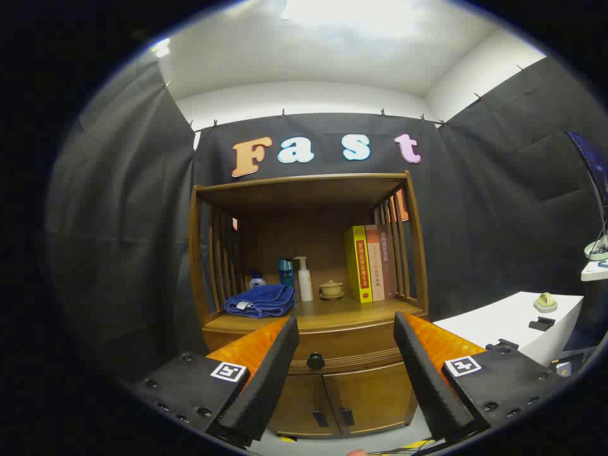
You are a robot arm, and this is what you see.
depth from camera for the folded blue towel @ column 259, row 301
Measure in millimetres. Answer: roughly 576 mm
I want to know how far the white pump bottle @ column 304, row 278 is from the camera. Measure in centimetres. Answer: roughly 78.1 cm
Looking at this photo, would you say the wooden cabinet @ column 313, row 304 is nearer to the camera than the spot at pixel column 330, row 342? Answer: no
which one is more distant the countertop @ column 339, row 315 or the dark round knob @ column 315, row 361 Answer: the countertop
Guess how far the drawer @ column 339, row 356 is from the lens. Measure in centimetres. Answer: roughly 40.7 cm
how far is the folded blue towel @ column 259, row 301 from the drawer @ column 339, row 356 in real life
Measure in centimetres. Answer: roughly 28.9 cm
